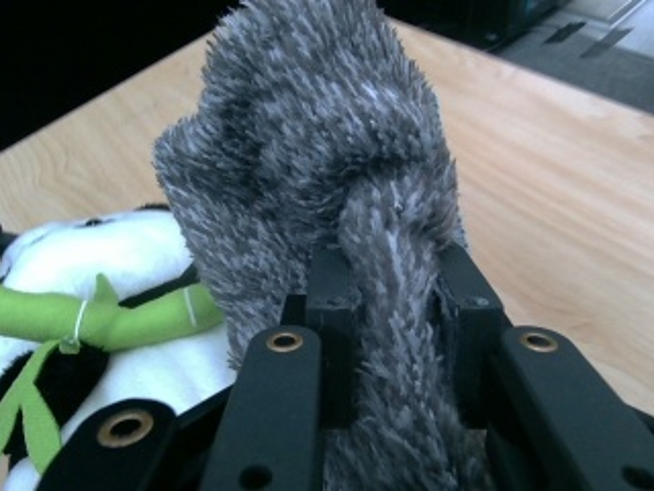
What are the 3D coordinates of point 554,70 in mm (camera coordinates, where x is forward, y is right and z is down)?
(1339, 709, -544)

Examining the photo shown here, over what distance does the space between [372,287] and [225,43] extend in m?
0.065

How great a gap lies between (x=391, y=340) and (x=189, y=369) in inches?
4.20

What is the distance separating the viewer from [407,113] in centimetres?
9.1

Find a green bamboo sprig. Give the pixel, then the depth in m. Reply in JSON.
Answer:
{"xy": [90, 316], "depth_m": 0.167}

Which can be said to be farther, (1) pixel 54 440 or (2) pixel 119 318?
(2) pixel 119 318

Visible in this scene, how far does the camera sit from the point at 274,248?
0.113 m

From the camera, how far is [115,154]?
0.427 metres

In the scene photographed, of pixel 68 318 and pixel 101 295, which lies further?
pixel 101 295

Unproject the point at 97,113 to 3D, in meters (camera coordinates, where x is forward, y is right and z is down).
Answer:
(0.478, -0.241, -0.139)

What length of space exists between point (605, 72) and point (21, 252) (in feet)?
5.099

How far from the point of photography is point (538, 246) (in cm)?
27.8

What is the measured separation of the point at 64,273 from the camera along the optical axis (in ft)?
0.641

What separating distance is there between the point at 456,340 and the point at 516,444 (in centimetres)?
1.8

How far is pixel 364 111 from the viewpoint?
0.091m

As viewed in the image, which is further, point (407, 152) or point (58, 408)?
point (58, 408)

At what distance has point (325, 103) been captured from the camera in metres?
0.093

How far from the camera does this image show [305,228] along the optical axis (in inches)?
4.19
